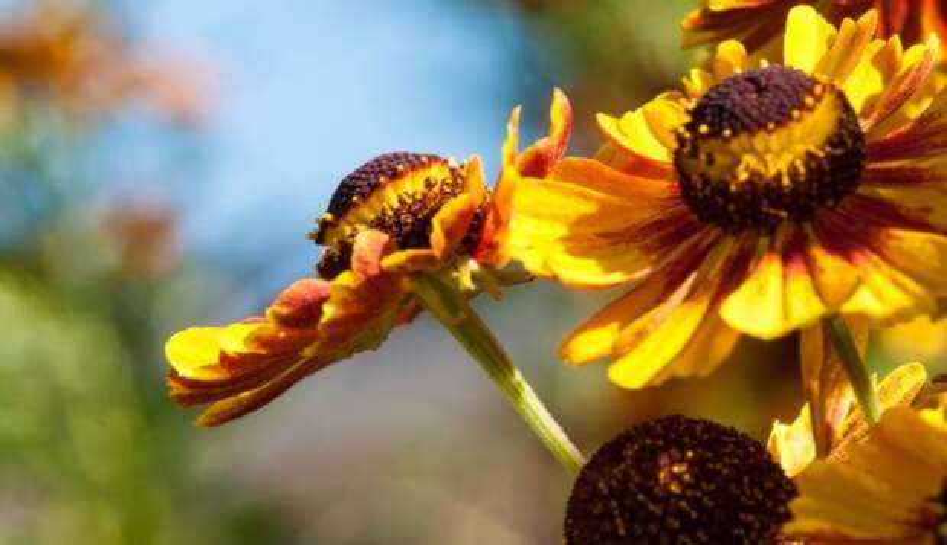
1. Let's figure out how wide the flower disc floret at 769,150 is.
1.8 centimetres
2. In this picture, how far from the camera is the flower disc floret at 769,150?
25.6 centimetres
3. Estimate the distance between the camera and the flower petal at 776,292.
23.7 centimetres
